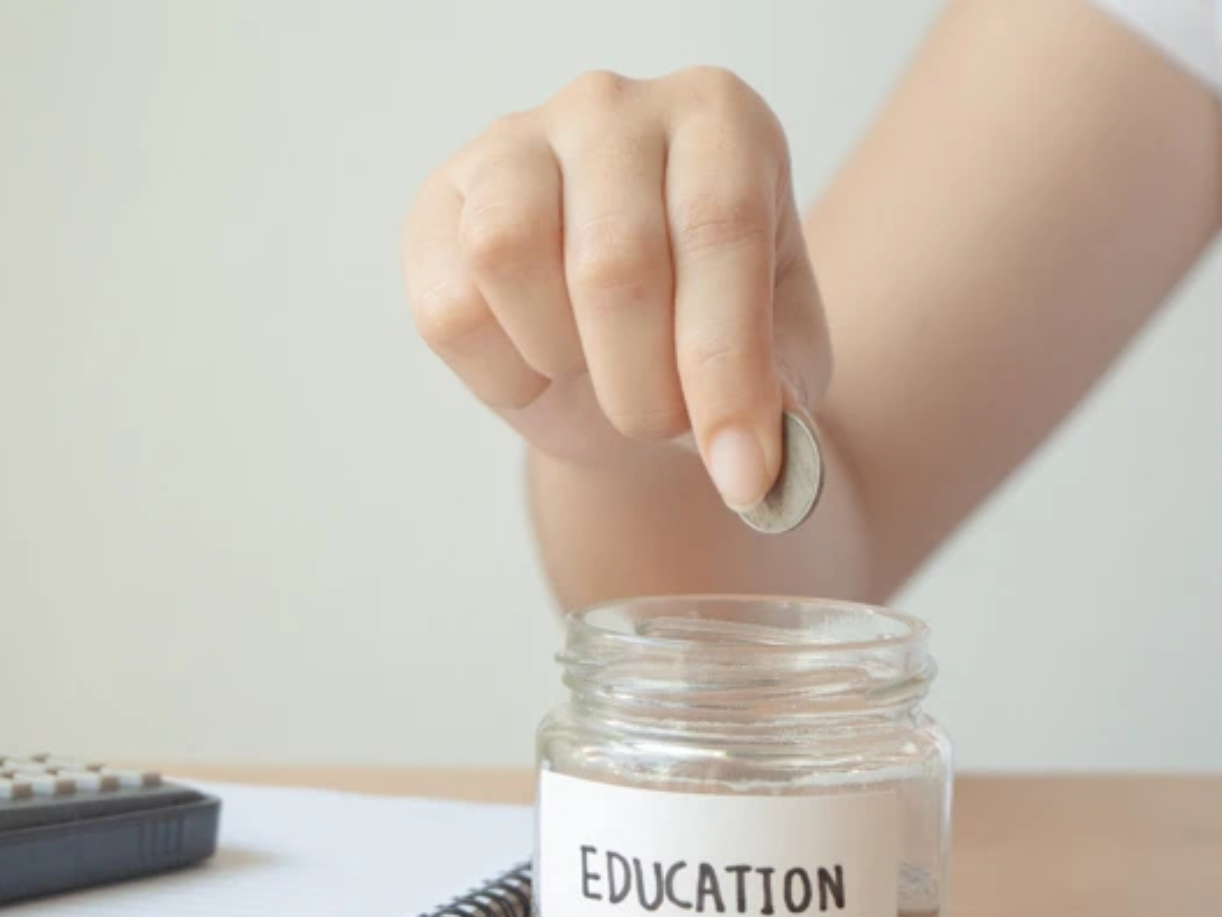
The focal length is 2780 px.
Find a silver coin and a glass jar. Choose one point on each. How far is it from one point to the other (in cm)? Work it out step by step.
Silver coin: pixel (792, 480), depth: about 54.4 cm
Glass jar: pixel (741, 822), depth: about 50.5 cm
Offset across the image: about 6.5 cm
Depth offset = 54.4 - 50.5 = 3.9 cm
Straight-line distance = sqrt(offset across the image^2 + depth offset^2) = sqrt(6.5^2 + 3.9^2) = 7.6 cm
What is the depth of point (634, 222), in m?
0.554
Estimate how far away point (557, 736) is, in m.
0.539
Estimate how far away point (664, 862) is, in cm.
50.7
